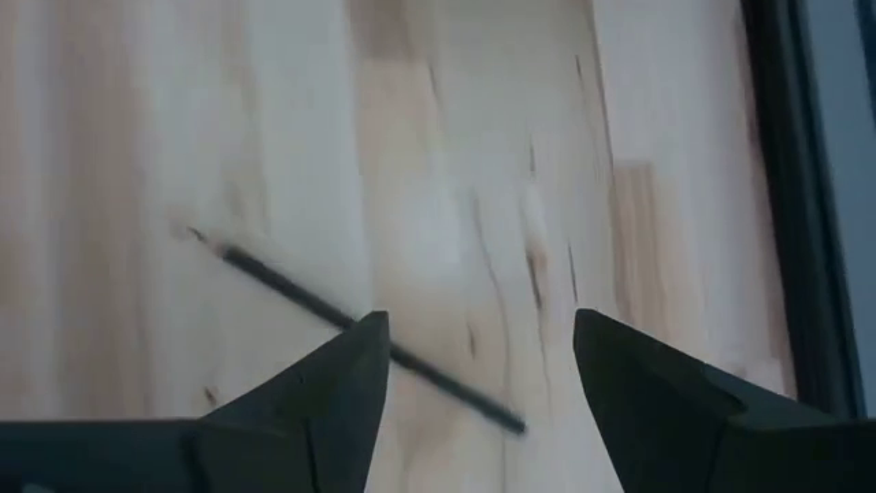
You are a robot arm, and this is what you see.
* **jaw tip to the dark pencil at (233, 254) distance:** 13 centimeters.
